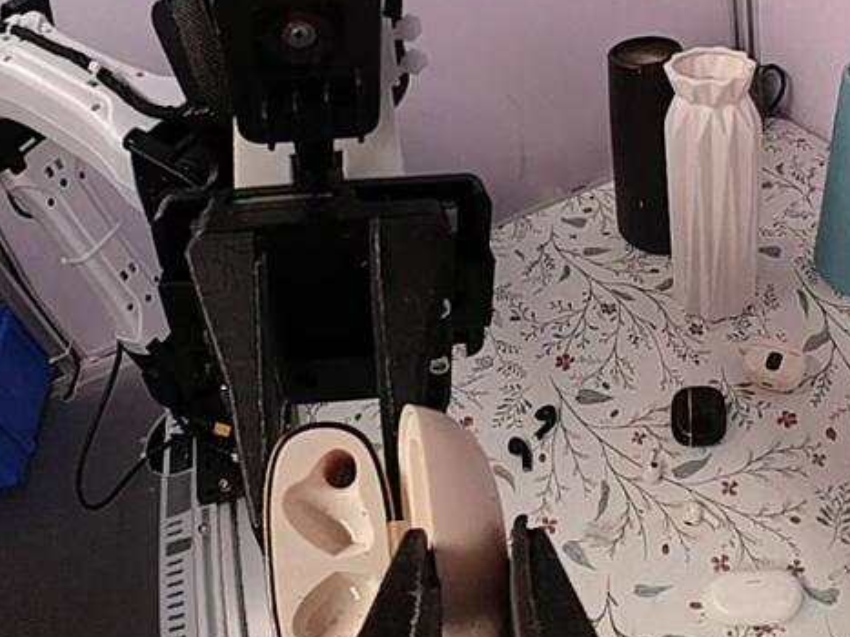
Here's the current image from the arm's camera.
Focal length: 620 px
With respect to the white vase seen at (710, 122), does a rightward slide of the gripper in the camera image move it away from it or toward it? Return JSON. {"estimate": "toward it"}
Pulling the white vase seen at (710, 122) to centre it in the picture: is the leading edge its right or left side? Return JSON. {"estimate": "left"}
